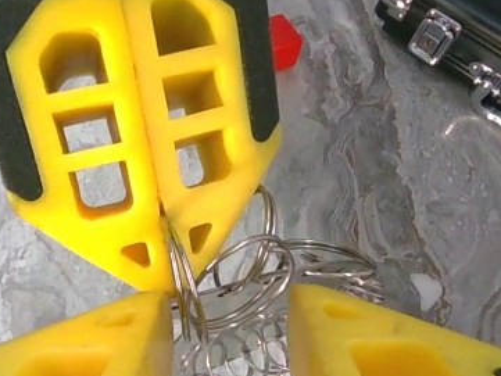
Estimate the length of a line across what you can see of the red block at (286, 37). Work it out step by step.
Real size ~ 3.7 cm
Edge pixels: (284, 16), (290, 67)
Size in pixels = sqrt((290 - 284)**2 + (67 - 16)**2) = 51 px
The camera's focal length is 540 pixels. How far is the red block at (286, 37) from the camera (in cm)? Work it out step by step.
Distance from the camera = focal length * real size / size in pixels = 540 * 3.7 / 51 = 39.2 cm
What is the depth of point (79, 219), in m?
0.10
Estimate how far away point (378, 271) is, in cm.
31.9
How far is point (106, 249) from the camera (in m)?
0.10
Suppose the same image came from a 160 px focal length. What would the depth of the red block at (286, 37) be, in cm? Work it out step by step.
Distance from the camera = focal length * real size / size in pixels = 160 * 3.7 / 51 = 11.6 cm
